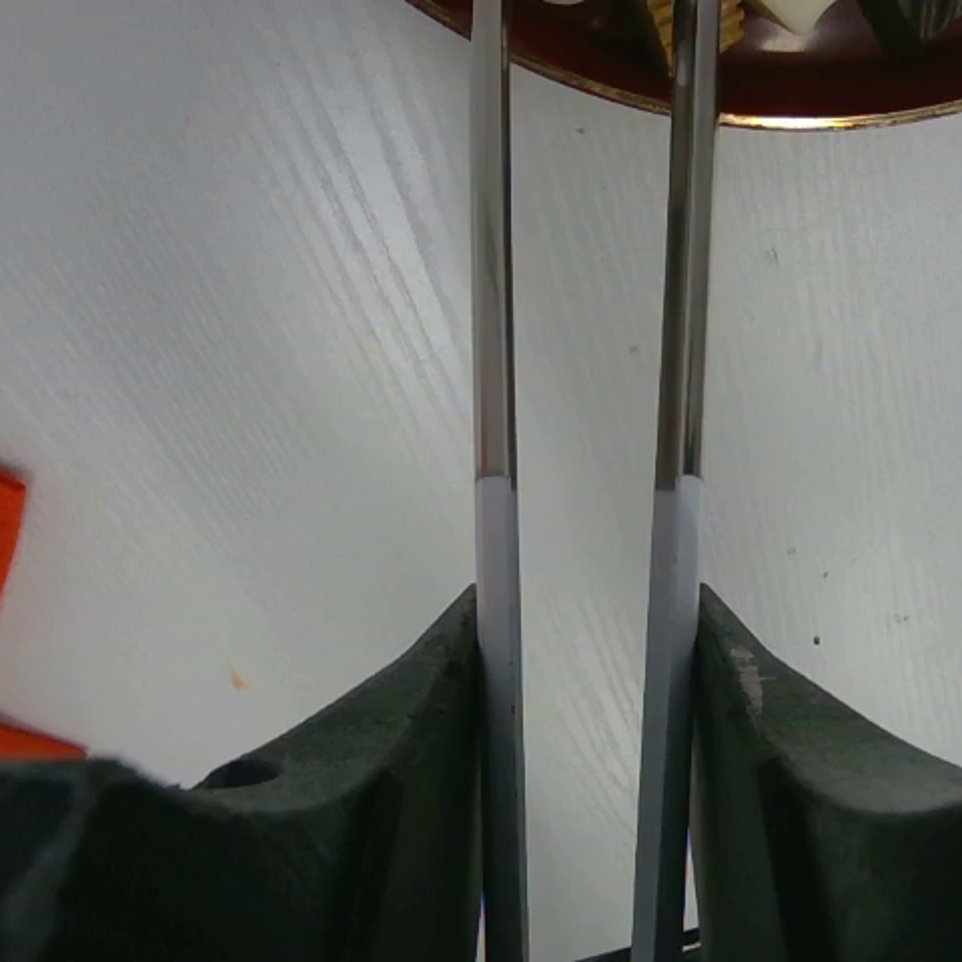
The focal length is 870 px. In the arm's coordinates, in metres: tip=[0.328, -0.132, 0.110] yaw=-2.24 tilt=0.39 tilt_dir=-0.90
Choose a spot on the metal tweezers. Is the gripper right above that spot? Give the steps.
Metal tweezers: pixel (672, 606)
Going straight down, the gripper lands at: (558, 375)
Error right in the picture ≈ 0.009 m
Error up in the picture ≈ 0.021 m (measured in the arm's xy plane; from this camera angle, the point appears below the landing spot)
Picture right, in the arm's axes = (cos(yaw), sin(yaw)) = (cos(-2.24), sin(-2.24)) = (-0.620, -0.784)
Picture up, in the arm's axes = (-sin(yaw), cos(yaw)) = (0.784, -0.620)
Move = error right · picture right + error up · picture up = 0.009 · (-0.620, -0.784) + 0.021 · (0.784, -0.620) = (0.011, -0.020) m
Goal = tip + move = (0.328, -0.132) + (0.011, -0.020) = (0.339, -0.152) m
Distance to move = √(0.011² + (-0.020)²) = 0.023 m
Lined up (within 0.02 m)? 0.023 ≥ 0.02, so no
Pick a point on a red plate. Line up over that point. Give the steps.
Red plate: pixel (808, 81)
Going straight down, the gripper lands at: (558, 375)
Error right in the picture ≈ 0.056 m
Error up in the picture ≈ 0.074 m
Picture right, in the arm's axes = (cos(yaw), sin(yaw)) = (cos(-2.24), sin(-2.24)) = (-0.620, -0.784)
Picture up, in the arm's axes = (-sin(yaw), cos(yaw)) = (0.784, -0.620)
Move = error right · picture right + error up · picture up = 0.056 · (-0.620, -0.784) + 0.074 · (0.784, -0.620) = (0.023, -0.090) m
Goal = tip + move = (0.328, -0.132) + (0.023, -0.090) = (0.351, -0.222) m
Distance to move = √(0.023² + (-0.090)²) = 0.093 m
Lined up already (within 0.02 m)? 0.093 ≥ 0.02, so no
